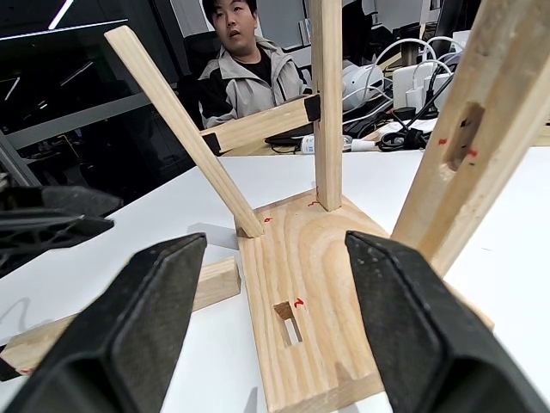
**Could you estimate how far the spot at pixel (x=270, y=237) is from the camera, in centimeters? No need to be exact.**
28

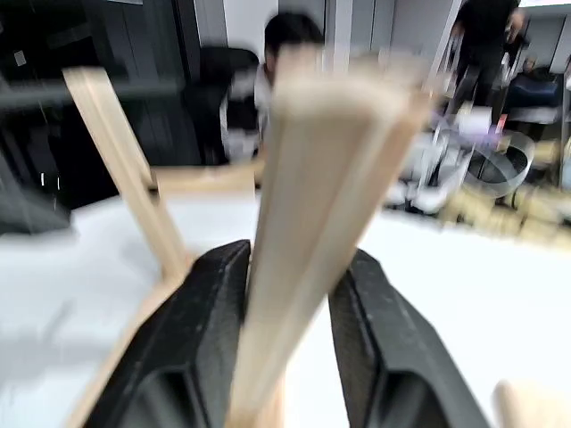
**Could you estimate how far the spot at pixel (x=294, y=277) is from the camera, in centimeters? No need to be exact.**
7

